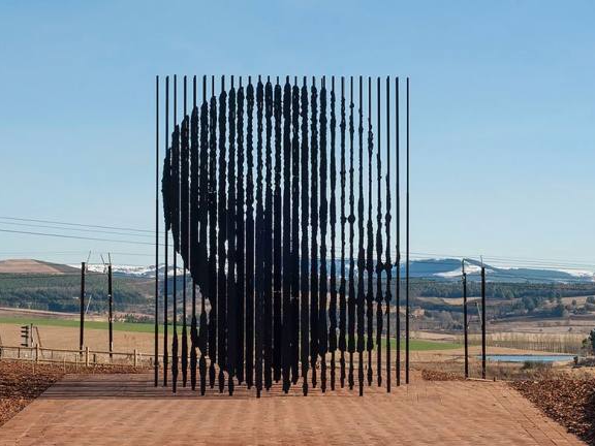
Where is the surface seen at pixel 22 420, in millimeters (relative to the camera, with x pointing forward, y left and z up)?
(15519, 4379, -3147)

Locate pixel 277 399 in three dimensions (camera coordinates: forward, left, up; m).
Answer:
(18.06, 0.37, -3.25)

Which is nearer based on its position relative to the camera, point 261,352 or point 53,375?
point 261,352

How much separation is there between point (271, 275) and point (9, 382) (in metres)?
6.05

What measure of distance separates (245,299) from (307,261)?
1.61 metres

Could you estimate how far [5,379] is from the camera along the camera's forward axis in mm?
20309

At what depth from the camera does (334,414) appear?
633 inches

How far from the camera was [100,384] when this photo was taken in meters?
20.4

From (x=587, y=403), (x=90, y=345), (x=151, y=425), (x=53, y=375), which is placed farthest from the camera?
(x=90, y=345)

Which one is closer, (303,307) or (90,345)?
(303,307)

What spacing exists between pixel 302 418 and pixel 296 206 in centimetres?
435

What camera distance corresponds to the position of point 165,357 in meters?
18.5

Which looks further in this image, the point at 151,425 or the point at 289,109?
the point at 289,109

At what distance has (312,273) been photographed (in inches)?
725

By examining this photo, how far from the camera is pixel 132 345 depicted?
231ft

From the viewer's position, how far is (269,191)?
18276 millimetres

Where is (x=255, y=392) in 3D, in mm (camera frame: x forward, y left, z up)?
(18913, 809, -3283)

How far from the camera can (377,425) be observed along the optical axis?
14.9m

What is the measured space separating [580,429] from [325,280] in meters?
5.47

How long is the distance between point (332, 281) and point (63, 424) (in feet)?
18.3

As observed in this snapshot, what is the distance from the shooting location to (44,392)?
18966mm

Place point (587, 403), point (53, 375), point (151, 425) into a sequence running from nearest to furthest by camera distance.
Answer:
point (151, 425) → point (587, 403) → point (53, 375)

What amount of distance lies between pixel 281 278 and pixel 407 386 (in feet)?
12.0
